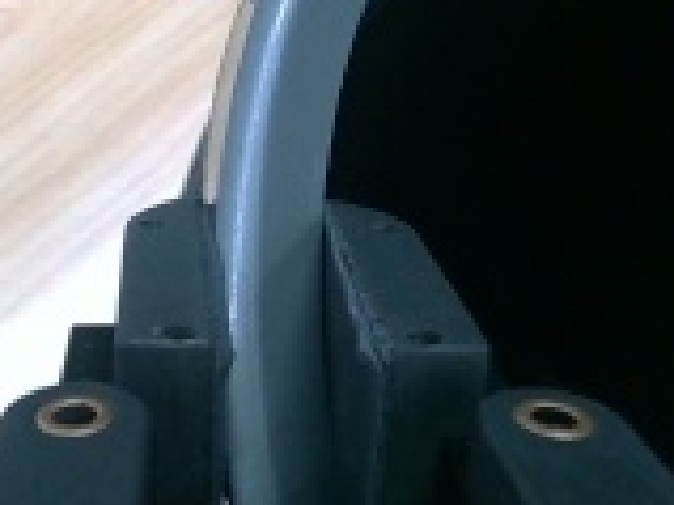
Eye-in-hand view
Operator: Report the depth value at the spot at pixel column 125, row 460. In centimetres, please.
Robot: 6.7 centimetres.
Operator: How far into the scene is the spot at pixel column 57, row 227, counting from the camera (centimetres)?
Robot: 41.0 centimetres.
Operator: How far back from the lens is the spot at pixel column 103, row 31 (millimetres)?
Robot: 455 millimetres.
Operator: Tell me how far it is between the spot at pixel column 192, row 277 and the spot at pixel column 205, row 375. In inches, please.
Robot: 0.5 inches.
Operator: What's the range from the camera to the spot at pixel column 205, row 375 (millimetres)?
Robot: 79 millimetres.
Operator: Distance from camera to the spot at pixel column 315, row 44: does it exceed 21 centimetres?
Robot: No.
